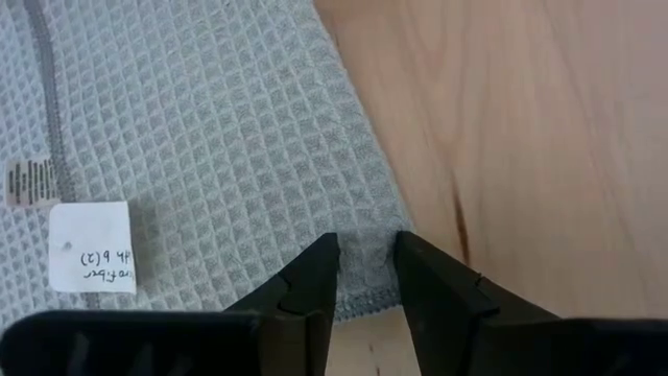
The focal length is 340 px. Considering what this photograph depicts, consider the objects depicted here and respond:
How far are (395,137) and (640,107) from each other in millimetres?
73

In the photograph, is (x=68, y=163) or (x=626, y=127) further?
(x=68, y=163)

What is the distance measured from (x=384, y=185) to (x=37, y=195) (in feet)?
0.470

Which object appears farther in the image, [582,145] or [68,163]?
[68,163]

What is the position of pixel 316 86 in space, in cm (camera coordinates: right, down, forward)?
(-0.7, -3.7, 11.8)

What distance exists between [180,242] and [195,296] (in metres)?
0.020

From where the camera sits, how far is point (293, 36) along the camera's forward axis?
0.400 ft

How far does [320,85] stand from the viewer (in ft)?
0.388

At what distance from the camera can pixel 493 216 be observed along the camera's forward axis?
0.110 m

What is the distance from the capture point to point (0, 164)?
0.144 metres

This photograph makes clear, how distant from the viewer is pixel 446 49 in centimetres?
11.8

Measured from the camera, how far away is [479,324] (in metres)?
0.056

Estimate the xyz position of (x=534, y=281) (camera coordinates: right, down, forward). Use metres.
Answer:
(0.062, 0.028, 0.105)

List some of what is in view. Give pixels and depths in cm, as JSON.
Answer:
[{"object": "white care label", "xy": [93, 248], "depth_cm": 12.6}]

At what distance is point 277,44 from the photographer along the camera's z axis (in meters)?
0.123

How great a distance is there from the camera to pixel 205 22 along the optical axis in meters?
0.130

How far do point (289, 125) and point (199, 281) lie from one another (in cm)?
6.4
